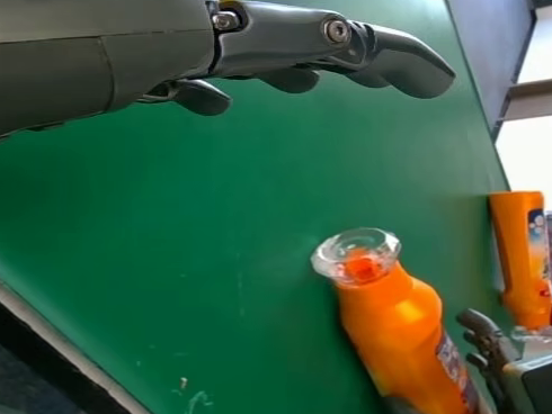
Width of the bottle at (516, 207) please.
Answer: 5.3 cm
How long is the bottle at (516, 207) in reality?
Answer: 18.1 cm
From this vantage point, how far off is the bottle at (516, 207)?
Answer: 55.9 cm
